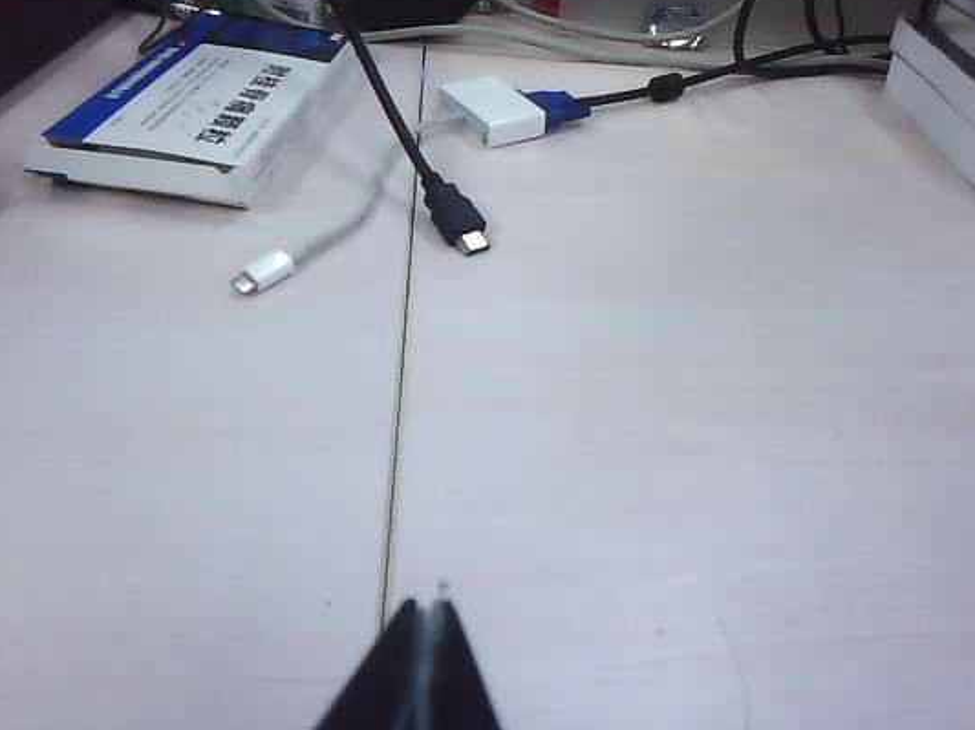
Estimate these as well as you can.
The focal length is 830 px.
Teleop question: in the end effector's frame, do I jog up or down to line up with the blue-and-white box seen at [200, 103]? You'd move down.
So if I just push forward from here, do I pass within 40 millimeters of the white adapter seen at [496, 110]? no
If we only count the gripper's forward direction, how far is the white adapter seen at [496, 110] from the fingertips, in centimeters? Looks like 40 centimeters.
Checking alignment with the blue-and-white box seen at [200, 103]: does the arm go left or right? Going by the photo, left.
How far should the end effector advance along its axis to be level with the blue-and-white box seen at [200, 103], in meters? Roughly 0.36 meters.
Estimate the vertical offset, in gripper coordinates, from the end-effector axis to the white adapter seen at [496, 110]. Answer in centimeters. You'd move 6 centimeters down.
